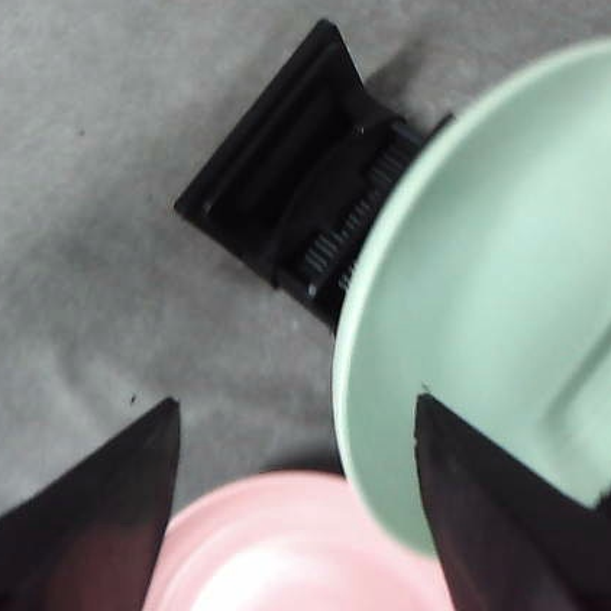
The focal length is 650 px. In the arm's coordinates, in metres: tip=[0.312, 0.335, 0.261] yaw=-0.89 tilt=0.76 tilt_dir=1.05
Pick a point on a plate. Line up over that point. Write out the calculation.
Plate: at (542, 277)
Going straight down, the gripper lands at: (397, 446)
Error right in the image: about 0.054 m
Error up in the image: about 0.066 m
Image right, in the arm's axes = (cos(yaw), sin(yaw)) = (cos(-0.89), sin(-0.89)) = (0.629, -0.777)
Image up, in the arm's axes = (-sin(yaw), cos(yaw)) = (0.777, 0.629)
Move = error right * image right + error up * image up = 0.054 * (0.629, -0.777) + 0.066 * (0.777, 0.629) = (0.085, 0.000) m
New position = tip + move = (0.312, 0.335) + (0.085, 0.000) = (0.397, 0.335) m
Distance to move = sqrt(0.085^2 + 0.000^2) = 0.085 m
Lined up before moving (within 0.02 m)? 0.085 >= 0.02, so no
